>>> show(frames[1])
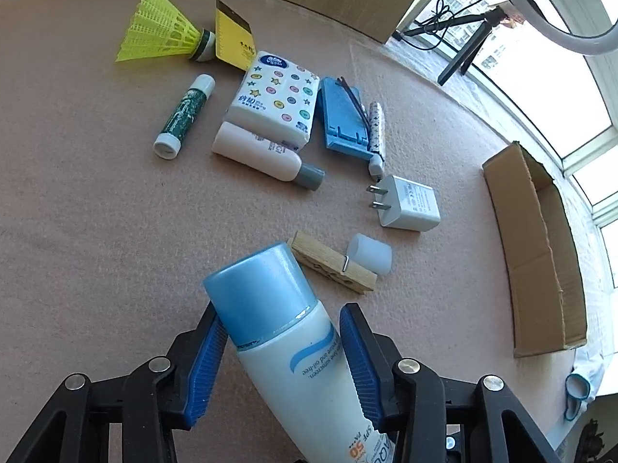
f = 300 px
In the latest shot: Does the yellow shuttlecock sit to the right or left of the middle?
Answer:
left
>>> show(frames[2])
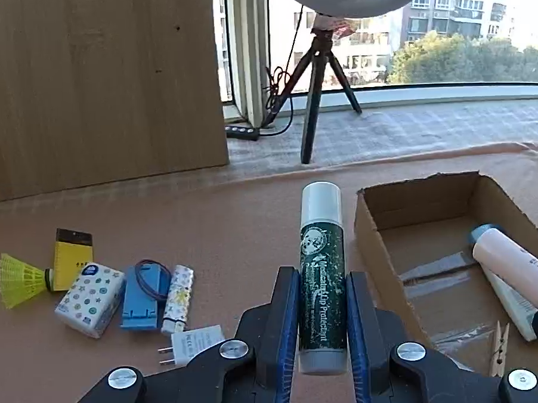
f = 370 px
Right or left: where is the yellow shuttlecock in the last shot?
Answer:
left
